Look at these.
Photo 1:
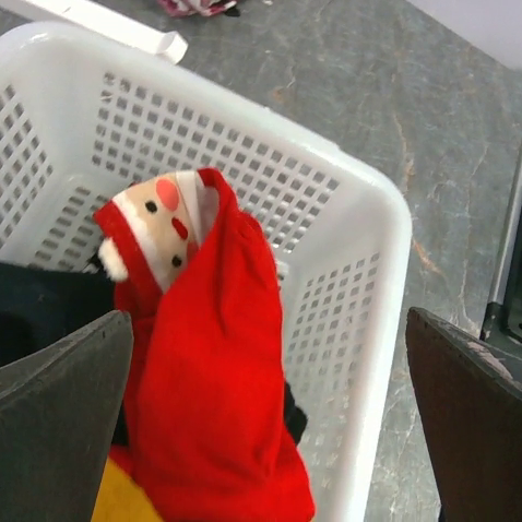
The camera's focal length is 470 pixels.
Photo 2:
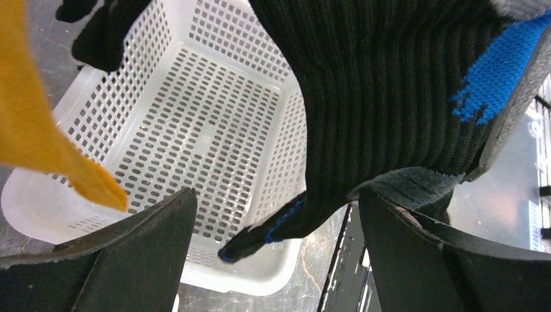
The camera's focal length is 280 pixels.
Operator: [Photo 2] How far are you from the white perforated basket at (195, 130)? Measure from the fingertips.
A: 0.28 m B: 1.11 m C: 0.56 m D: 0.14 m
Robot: A
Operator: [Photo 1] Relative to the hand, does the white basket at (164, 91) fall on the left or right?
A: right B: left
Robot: B
